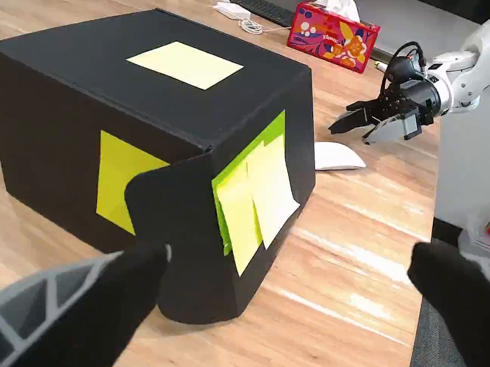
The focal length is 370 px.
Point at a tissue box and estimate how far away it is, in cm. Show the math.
Position in the image: (341, 40)
Endpoints: (293, 23), (372, 50)
Size in the image = sqrt((372 - 293)**2 + (50 - 23)**2) = 83 px
True size ~ 22.4 cm
Depth = focal length * true size / size in the image = 370 * 22.4 / 83 = 99.9 cm
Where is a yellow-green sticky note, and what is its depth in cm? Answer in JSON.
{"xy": [123, 160], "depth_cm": 25.0}
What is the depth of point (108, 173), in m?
0.262
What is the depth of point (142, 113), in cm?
23.4
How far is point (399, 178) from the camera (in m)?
0.575
